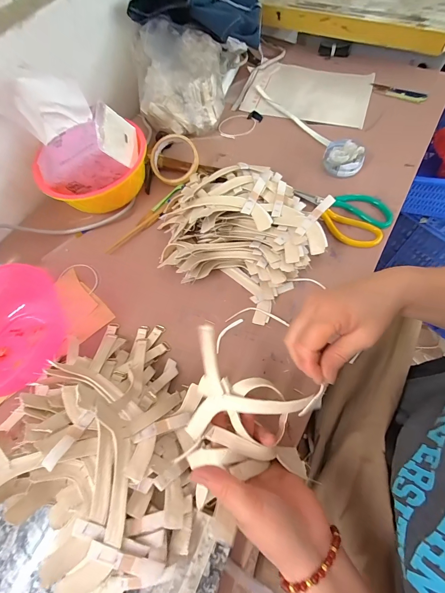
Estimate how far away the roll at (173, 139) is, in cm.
53.6
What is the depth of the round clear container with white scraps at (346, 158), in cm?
52.5
